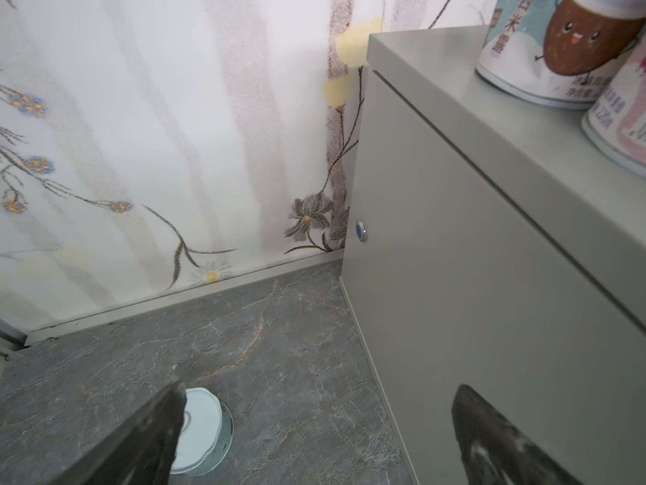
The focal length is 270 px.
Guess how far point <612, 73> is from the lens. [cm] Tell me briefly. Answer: Roughly 13.1 centimetres.
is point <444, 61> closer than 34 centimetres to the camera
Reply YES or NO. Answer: YES
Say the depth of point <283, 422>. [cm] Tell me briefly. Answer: 35.3 centimetres.
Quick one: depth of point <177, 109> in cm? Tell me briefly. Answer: Point <177, 109> sits about 29.9 centimetres away.
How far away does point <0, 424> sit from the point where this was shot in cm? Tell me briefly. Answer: 34.0 centimetres.
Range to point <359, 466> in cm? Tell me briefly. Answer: About 33.0 centimetres from the camera.
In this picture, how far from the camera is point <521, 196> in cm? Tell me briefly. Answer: 12.3 centimetres from the camera.
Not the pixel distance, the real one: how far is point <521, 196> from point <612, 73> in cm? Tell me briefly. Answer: Roughly 7.5 centimetres.
